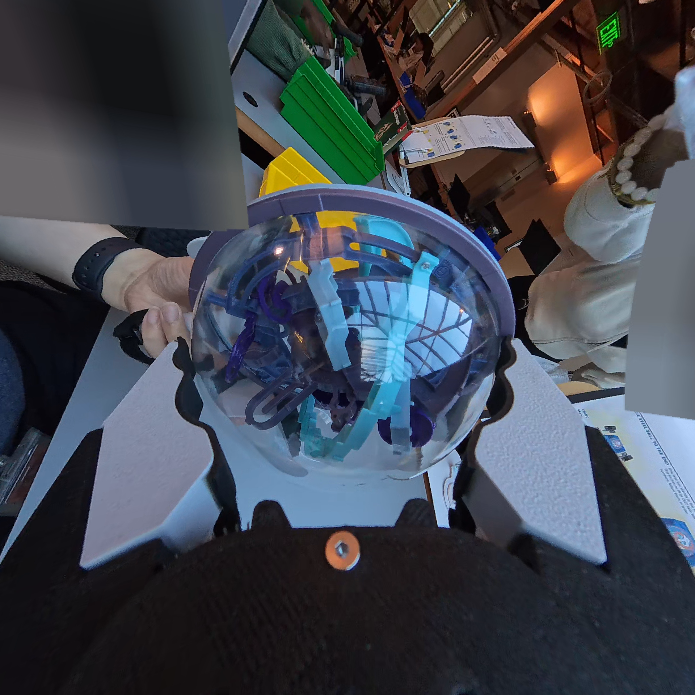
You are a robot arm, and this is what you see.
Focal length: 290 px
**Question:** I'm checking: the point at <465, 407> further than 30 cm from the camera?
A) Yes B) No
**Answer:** B

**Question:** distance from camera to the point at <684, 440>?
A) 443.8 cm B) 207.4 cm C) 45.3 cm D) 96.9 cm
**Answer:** C

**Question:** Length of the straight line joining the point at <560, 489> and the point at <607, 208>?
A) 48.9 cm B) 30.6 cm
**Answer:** A

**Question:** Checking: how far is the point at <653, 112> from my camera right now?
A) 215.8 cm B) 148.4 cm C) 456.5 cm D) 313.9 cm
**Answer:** C

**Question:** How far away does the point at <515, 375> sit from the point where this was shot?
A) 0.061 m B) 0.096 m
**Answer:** B

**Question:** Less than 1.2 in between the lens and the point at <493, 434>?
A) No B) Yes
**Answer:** A

